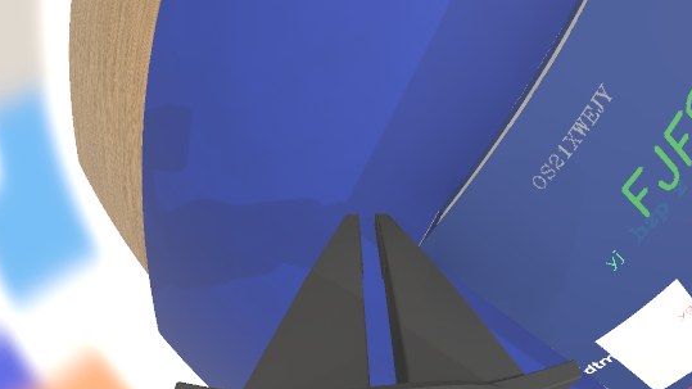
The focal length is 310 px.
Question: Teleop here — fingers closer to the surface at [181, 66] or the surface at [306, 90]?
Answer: The surface at [306, 90]

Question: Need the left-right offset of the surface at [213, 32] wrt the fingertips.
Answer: Left by 8.8 centimeters

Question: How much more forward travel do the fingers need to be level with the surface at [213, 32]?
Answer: About 7.5 centimeters

